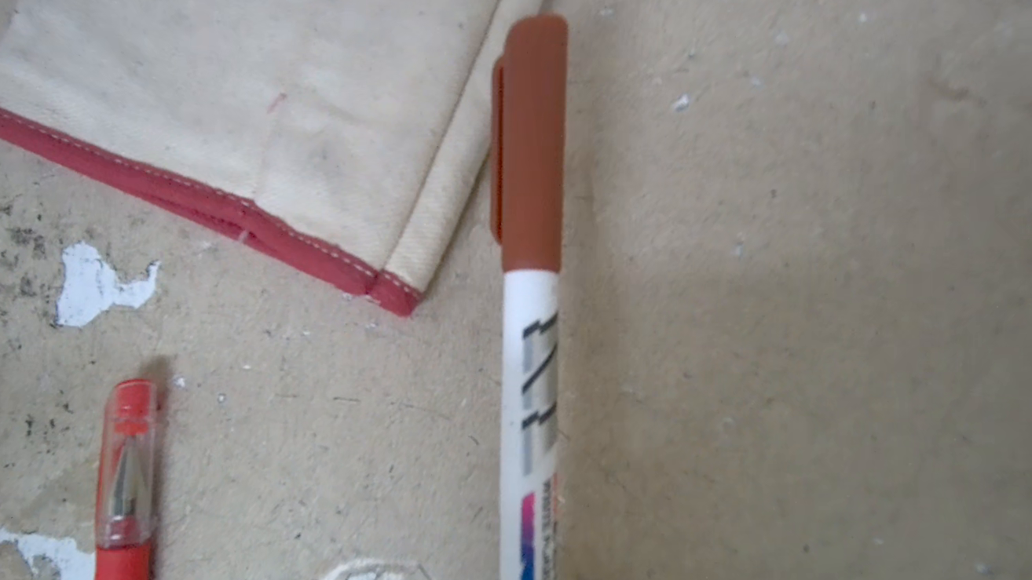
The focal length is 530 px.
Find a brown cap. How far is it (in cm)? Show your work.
Pixel: (529, 73)
Endpoints: (492, 142), (563, 143)
Span in the image = √((563 - 492)² + (143 - 142)²) = 71 px
True span ≈ 1.3 cm
Distance from the camera = focal length × true span / span in the image = 530 × 1.3 / 71 = 9.7 cm
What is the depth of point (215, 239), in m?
0.132
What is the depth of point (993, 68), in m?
0.106
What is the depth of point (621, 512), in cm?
11.2
